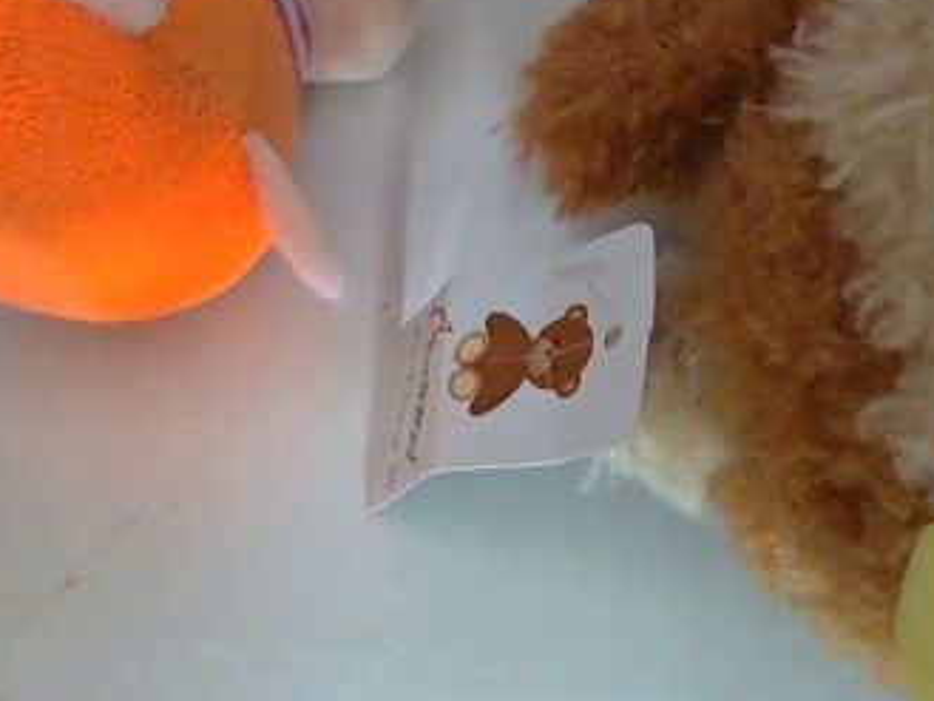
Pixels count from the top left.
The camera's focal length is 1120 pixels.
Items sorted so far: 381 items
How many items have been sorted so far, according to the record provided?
According to the record, 381 items have been sorted so far.
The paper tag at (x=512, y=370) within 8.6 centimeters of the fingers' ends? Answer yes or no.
yes
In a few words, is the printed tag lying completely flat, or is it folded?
Folded along a crease
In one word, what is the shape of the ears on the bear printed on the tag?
Round
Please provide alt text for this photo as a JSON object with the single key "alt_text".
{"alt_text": "A white tag printed with a brown bear lies between a bright orange plush object and a fluffy brown and cream plush object on a pale surface."}
